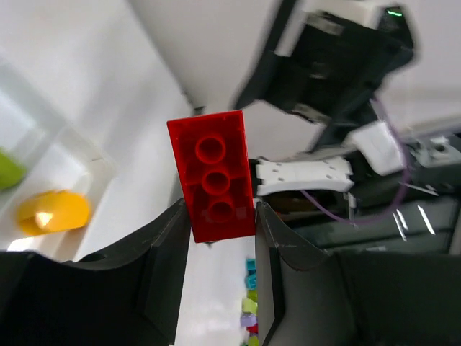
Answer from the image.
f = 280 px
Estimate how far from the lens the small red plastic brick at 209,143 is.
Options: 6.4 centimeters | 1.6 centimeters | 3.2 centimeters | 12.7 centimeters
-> 12.7 centimeters
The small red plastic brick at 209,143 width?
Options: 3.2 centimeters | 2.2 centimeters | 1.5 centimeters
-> 3.2 centimeters
